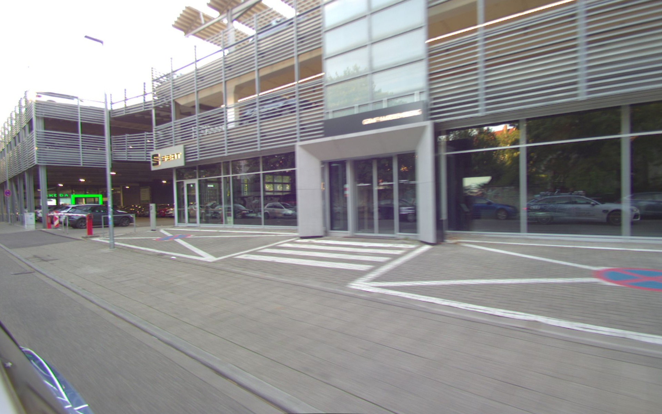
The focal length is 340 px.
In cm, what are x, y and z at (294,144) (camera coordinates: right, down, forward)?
(-118, -222, 1279)

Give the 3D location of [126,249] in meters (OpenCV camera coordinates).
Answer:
(-7.16, 1.51, 12.31)

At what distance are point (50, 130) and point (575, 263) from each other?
3567 cm

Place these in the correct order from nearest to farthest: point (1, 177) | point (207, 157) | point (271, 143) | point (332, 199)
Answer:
point (332, 199) → point (271, 143) → point (207, 157) → point (1, 177)

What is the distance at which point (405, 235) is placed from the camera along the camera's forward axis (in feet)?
32.7

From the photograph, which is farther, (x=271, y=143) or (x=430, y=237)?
(x=271, y=143)

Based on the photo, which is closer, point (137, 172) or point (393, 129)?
point (393, 129)

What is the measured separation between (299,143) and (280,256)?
5.21 meters

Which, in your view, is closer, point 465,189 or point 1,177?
point 465,189

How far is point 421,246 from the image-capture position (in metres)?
8.64

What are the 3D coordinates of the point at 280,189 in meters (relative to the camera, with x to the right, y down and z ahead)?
(-4.31, -1.47, 32.89)

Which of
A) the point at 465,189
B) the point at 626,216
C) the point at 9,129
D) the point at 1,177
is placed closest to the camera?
the point at 626,216

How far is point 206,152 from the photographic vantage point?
17.2 m

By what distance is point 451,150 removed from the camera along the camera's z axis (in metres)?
10.7

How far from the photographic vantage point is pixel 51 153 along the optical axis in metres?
24.0

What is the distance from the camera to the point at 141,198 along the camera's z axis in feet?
169

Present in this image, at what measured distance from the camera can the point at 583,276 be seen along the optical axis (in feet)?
17.6

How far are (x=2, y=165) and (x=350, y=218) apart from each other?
4223cm

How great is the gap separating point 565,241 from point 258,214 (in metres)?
12.2

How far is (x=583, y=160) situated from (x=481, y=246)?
1777 centimetres

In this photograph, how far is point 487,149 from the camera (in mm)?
9659

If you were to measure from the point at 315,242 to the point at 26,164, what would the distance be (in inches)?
1136

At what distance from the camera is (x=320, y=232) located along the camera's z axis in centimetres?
1124
